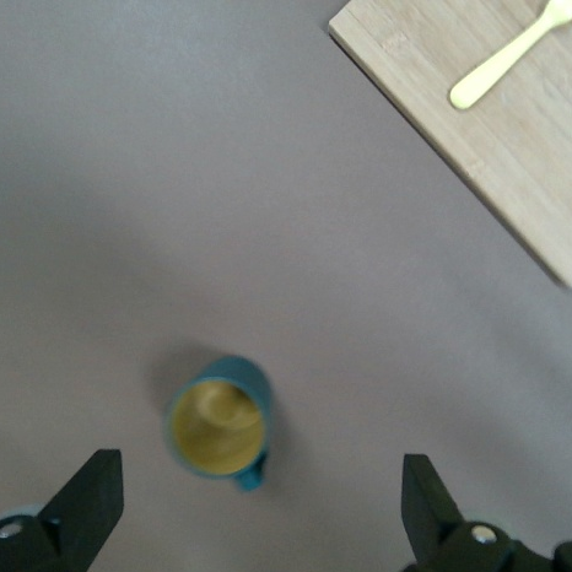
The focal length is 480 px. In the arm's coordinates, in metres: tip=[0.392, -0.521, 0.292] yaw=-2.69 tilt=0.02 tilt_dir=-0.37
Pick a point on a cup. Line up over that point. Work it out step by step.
Cup: pixel (217, 429)
Where the gripper would land: (287, 341)
Error right in the picture ≈ -0.068 m
Error up in the picture ≈ -0.084 m
Picture right, in the arm's axes = (cos(yaw), sin(yaw)) = (cos(-2.69), sin(-2.69)) = (-0.900, -0.436)
Picture up, in the arm's axes = (-sin(yaw), cos(yaw)) = (0.436, -0.900)
Move = error right · picture right + error up · picture up = -0.068 · (-0.900, -0.436) + (-0.084) · (0.436, -0.900) = (0.025, 0.105) m
Goal = tip + move = (0.392, -0.521) + (0.025, 0.105) = (0.417, -0.416) m
Distance to move = √(0.025² + 0.105²) = 0.108 m
Already lined up (within 0.02 m)? 0.108 ≥ 0.02, so no
